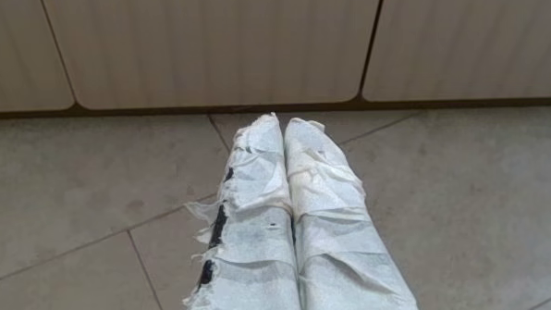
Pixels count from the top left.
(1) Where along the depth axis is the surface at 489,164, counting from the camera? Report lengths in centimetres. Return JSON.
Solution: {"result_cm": 94.6}
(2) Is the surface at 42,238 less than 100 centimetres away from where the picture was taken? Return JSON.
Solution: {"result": true}
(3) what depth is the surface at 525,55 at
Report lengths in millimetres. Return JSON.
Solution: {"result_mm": 887}
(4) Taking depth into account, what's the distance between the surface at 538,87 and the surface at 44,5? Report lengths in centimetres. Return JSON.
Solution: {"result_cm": 72.3}
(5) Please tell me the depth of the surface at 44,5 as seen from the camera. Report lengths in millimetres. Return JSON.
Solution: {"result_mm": 745}
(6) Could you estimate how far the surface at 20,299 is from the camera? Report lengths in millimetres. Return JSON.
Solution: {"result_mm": 772}
